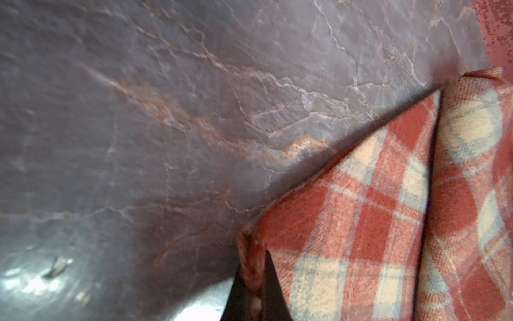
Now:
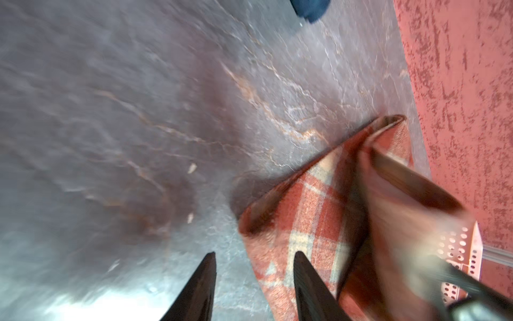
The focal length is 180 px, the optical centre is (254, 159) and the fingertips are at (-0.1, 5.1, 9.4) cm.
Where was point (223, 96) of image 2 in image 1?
[104, 128]
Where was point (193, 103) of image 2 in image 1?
[35, 157]
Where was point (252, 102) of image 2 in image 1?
[171, 123]
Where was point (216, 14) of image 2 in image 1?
out of view
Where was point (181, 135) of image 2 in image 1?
[19, 218]
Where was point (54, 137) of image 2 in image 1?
out of view
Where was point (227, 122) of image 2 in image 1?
[121, 169]
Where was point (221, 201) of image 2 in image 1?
[134, 298]
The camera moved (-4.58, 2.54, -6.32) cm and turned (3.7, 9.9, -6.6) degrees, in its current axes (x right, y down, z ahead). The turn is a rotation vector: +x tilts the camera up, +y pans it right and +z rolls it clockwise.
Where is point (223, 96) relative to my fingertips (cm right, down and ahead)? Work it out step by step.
Match in image 1: (104, 128)
Lens distortion: small
Corrected for the turn = (104, 128) rotated by (-3.7, -9.9, 6.6) degrees = (50, 113)
Disparity in x = 50 − 223 = -173 px
Pixels from centre = 50 − 254 = -204 px
Depth = (focal length × move right − pixels from centre × move ahead) ÷ disparity = (180 × (-4.58) − (-204) × (-6.32)) ÷ (-173) = (-824.4 − 1289.28) ÷ (-173) = -2113.68 ÷ (-173) = 12.2 cm
Right of the camera ≈ -2.1 cm
Down from the camera ≈ -3.9 cm
Offset = (right, down, depth) − fingertips = (-2.1, -3.9, 12.2) − (-0.1, 5.1, 9.4) = (-2.0, -9.0, 2.8) cm
Between the fingers? no
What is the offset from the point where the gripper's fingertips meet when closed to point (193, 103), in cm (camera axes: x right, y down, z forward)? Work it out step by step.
Match in image 1: (35, 157)
Lens distortion: small
Corrected for the turn = (35, 157) rotated by (-3.7, -9.9, 6.6) degrees = (-61, 135)
Disparity in x = -61 − 193 = -254 px
Pixels from centre = -61 − 254 = -315 px
Depth = (focal length × move right − pixels from centre × move ahead) ÷ disparity = (180 × (-4.58) − (-315) × (-6.32)) ÷ (-254) = (-824.4 − 1990.8) ÷ (-254) = -2815.2 ÷ (-254) = 11.1 cm
Right of the camera ≈ -3.8 cm
Down from the camera ≈ -3.2 cm
Offset = (right, down, depth) − fingertips = (-3.8, -3.2, 11.1) − (-0.1, 5.1, 9.4) = (-3.7, -8.3, 1.7) cm
Between the fingers? no
